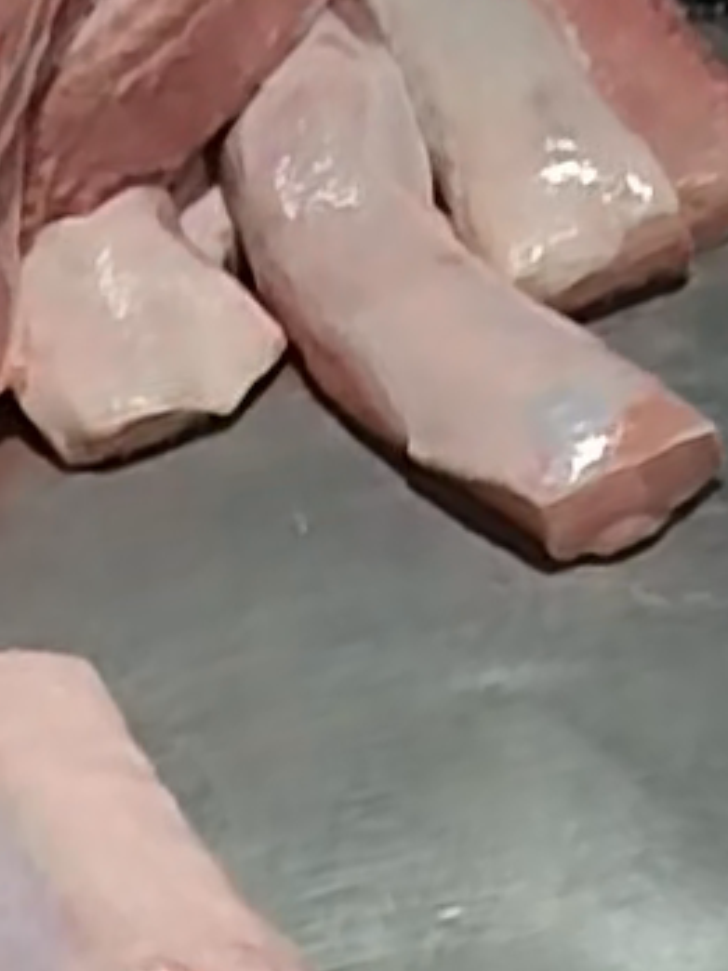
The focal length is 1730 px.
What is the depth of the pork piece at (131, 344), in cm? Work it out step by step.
Endpoints: (39, 232), (196, 427)
True span: about 14.1 cm
Span in pixels = sqrt((196 - 39)^2 + (427 - 232)^2) = 250 px
Depth = focal length * true span / span in pixels = 1730 * 14.1 / 250 = 97.6 cm
